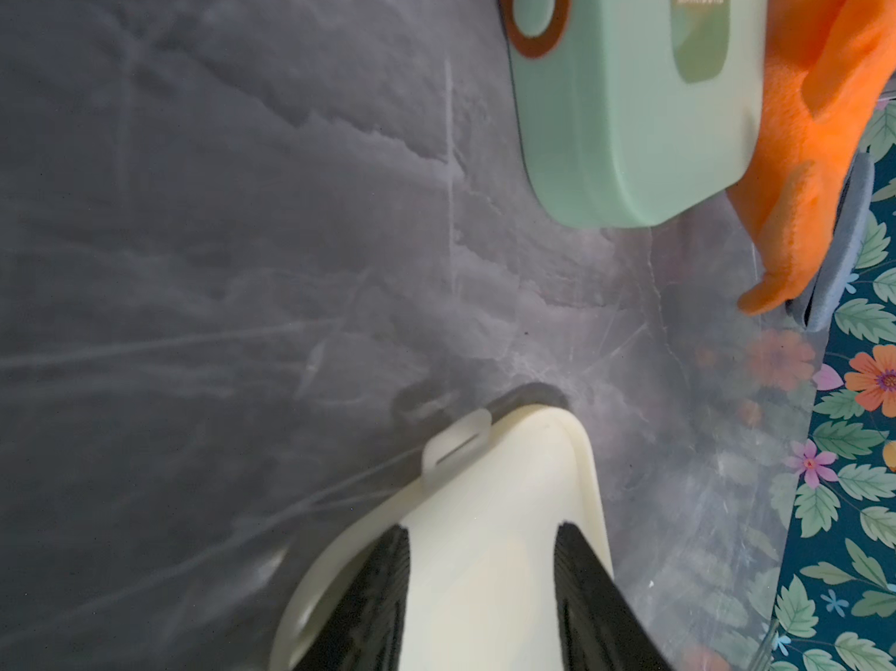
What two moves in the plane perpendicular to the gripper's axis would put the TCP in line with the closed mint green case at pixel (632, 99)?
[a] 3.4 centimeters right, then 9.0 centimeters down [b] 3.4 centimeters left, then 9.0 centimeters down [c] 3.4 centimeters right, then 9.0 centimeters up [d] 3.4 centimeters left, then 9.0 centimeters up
c
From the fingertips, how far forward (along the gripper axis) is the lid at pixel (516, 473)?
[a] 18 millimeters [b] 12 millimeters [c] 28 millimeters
c
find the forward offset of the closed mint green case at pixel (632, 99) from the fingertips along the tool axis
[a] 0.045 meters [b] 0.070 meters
a
